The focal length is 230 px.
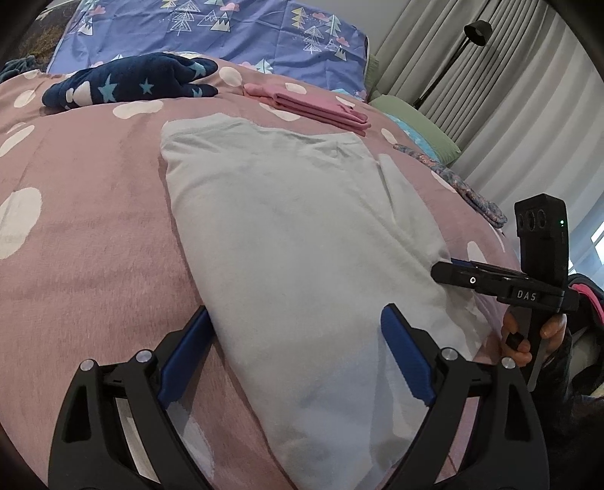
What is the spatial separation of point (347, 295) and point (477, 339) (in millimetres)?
160

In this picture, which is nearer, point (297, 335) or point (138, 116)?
point (297, 335)

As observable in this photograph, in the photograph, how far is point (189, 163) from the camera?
0.446ft

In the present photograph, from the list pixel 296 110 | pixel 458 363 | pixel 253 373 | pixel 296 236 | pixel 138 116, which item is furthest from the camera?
pixel 296 110

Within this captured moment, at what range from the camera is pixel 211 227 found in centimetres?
11.3

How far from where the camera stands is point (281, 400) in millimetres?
77

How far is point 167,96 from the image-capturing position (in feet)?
0.835

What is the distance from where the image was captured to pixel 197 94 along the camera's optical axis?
321mm

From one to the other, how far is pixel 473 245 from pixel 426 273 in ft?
0.604

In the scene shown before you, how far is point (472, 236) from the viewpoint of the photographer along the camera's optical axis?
28.7cm

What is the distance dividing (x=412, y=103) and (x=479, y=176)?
0.587 m

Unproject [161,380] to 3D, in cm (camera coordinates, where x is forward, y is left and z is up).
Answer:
(5.8, 4.6, -4.6)

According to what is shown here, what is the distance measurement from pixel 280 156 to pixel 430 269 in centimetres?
16.3

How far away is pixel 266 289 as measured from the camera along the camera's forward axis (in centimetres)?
10.4

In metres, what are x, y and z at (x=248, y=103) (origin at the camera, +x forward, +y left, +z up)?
(0.272, 0.069, 0.193)

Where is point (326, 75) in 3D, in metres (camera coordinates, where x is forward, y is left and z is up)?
(0.881, -0.128, 0.796)

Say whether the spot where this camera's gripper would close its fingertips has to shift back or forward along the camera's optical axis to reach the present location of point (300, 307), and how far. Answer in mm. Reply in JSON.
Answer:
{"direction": "back", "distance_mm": 25}

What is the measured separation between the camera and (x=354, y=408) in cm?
8.9

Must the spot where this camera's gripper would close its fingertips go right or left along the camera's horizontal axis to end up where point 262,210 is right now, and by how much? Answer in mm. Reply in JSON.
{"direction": "left", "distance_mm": 22}

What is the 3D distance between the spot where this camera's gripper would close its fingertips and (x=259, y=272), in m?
0.036

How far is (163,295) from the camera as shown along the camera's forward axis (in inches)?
4.01

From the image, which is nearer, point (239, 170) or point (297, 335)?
point (297, 335)

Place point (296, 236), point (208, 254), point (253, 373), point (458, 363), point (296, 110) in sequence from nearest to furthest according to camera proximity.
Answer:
point (458, 363) → point (253, 373) → point (208, 254) → point (296, 236) → point (296, 110)

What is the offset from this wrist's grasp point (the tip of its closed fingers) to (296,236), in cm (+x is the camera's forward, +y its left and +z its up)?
(0.7, 0.2, 3.9)

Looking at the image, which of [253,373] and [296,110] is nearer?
[253,373]

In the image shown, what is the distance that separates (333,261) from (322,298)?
0.102 ft

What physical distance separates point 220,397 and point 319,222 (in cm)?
12.2
